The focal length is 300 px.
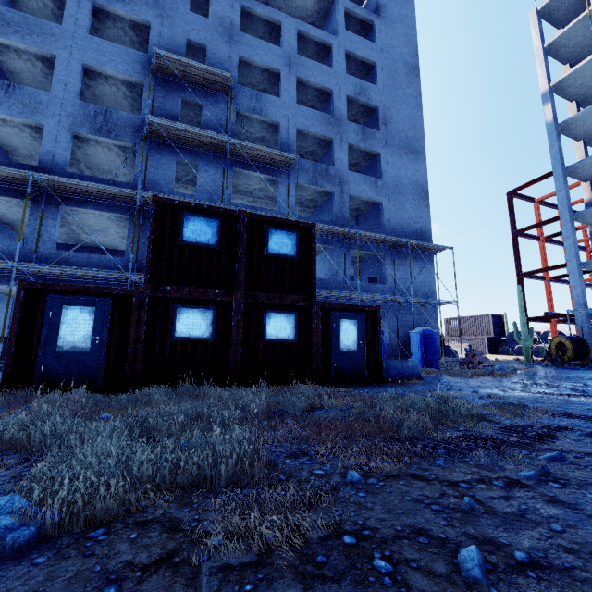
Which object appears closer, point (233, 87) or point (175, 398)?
point (175, 398)

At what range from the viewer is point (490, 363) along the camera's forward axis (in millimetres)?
23141

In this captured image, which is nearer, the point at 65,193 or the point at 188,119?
the point at 65,193

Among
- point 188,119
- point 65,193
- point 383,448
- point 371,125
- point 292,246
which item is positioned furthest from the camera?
point 371,125

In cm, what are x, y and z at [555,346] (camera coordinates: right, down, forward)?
(1772, 344, 2022)

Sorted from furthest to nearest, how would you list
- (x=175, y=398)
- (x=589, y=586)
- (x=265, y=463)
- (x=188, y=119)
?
(x=188, y=119), (x=175, y=398), (x=265, y=463), (x=589, y=586)

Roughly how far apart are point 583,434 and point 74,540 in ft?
19.0

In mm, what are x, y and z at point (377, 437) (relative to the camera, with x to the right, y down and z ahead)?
(1073, 1862, 3881)

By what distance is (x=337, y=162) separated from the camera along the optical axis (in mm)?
20672

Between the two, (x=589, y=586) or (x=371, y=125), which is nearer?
(x=589, y=586)

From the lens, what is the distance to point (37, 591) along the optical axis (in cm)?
142

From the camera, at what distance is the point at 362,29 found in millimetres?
25500

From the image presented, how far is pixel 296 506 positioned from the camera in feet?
7.21

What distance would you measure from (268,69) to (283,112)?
3863 mm

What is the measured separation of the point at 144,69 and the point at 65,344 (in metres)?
17.2

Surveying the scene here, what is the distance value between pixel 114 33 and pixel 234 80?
310 inches

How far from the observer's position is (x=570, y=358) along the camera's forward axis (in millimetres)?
19031

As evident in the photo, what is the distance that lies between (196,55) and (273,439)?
2466 centimetres

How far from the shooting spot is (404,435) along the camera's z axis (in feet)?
13.2

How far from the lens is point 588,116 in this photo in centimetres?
2356

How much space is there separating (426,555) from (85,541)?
2015 mm

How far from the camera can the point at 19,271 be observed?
1312 centimetres

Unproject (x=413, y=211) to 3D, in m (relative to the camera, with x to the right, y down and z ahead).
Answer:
(9.04, -6.49, 22.69)
